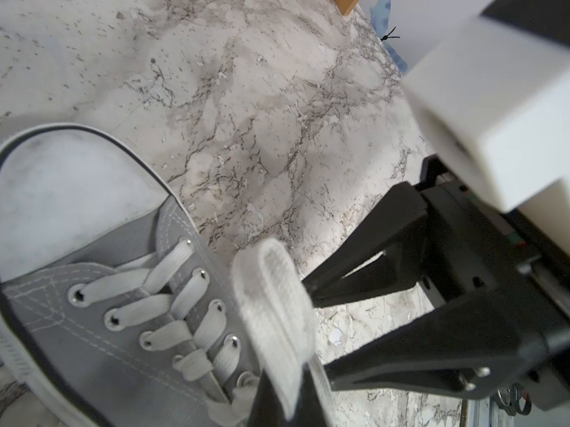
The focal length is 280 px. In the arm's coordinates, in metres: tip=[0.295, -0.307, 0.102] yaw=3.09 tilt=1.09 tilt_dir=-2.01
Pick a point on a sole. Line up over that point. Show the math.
Sole: at (14, 353)
Going straight down, the gripper lands at: (233, 376)
Offset right in the picture ~ -0.076 m
Offset up in the picture ~ 0.007 m
Picture right, in the arm's axes = (cos(yaw), sin(yaw)) = (cos(3.09), sin(3.09)) = (-0.999, 0.052)
Picture up, in the arm's axes = (-sin(yaw), cos(yaw)) = (-0.052, -0.999)
Move = offset right * picture right + offset up * picture up = -0.076 * (-0.999, 0.052) + 0.007 * (-0.052, -0.999) = (0.076, -0.011) m
New position = tip + move = (0.295, -0.307) + (0.076, -0.011) = (0.371, -0.318) m
Length of the move = sqrt(0.076**2 + (-0.011)**2) = 0.077 m
Lined up before the move (within 0.02 m)? 0.077 >= 0.02, so no
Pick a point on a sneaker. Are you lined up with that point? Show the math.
Sneaker: at (100, 288)
Going straight down, the gripper lands at: (233, 376)
Offset right in the picture ~ -0.056 m
Offset up in the picture ~ 0.029 m
Picture right, in the arm's axes = (cos(yaw), sin(yaw)) = (cos(3.09), sin(3.09)) = (-0.999, 0.052)
Picture up, in the arm's axes = (-sin(yaw), cos(yaw)) = (-0.052, -0.999)
Move = offset right * picture right + offset up * picture up = -0.056 * (-0.999, 0.052) + 0.029 * (-0.052, -0.999) = (0.054, -0.032) m
New position = tip + move = (0.295, -0.307) + (0.054, -0.032) = (0.349, -0.339) m
Length of the move = sqrt(0.054**2 + (-0.032)**2) = 0.063 m
Lined up (within 0.02 m)? 0.063 >= 0.02, so no
